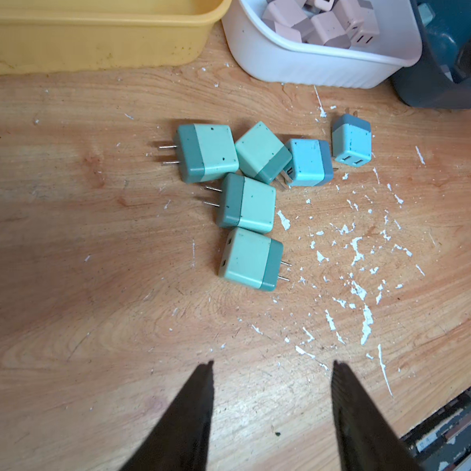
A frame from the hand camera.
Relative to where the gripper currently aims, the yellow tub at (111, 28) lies 4.0 inches to the left and 4.5 inches up.
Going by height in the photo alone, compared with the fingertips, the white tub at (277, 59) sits higher.
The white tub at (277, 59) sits 9.8 inches from the camera.
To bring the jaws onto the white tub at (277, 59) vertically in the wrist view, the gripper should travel 4.0 inches up.
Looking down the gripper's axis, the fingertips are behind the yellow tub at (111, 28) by 5.8 inches.
